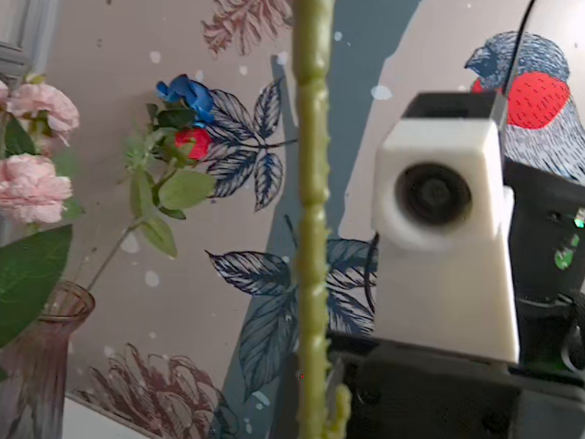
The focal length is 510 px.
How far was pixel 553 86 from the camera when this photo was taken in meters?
0.619

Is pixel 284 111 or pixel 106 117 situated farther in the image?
pixel 106 117

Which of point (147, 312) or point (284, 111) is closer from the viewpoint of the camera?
point (284, 111)

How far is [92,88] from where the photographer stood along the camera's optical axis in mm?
764

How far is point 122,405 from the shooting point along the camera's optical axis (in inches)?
32.49

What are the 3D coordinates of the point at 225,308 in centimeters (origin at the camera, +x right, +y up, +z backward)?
(-9.7, -12.4, -75.7)

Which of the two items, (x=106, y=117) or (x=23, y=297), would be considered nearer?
(x=23, y=297)

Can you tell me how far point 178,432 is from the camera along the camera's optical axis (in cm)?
81.0

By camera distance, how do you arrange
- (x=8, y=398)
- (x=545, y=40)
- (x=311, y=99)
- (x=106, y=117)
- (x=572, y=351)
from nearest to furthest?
(x=311, y=99), (x=572, y=351), (x=8, y=398), (x=545, y=40), (x=106, y=117)

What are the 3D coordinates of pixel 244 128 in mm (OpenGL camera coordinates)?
(-63, 112, -710)

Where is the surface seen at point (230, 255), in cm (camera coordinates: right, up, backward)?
(-8.7, -5.1, -74.2)

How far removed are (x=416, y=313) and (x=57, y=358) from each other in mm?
519

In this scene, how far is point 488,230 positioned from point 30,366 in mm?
563

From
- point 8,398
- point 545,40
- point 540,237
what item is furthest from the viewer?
point 545,40

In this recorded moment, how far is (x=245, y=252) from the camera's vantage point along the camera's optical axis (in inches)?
28.99

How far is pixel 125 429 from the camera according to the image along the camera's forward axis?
29.24 inches

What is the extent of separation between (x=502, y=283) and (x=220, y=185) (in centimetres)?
59.8

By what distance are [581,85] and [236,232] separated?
1.542 ft

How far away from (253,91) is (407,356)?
0.574 m

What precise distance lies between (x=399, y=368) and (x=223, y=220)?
1.928 ft

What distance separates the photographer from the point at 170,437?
2.677 ft

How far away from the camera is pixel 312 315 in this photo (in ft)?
0.250

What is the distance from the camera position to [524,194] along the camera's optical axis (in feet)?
0.721
